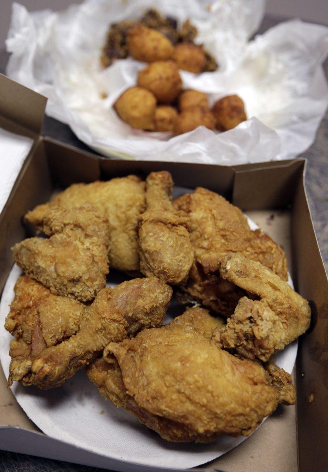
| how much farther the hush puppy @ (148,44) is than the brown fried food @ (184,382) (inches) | 8.3 |
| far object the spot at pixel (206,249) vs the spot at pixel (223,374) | spot at pixel (206,249) |
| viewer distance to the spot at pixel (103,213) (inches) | 18.7 |
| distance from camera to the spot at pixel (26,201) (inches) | 20.0 |
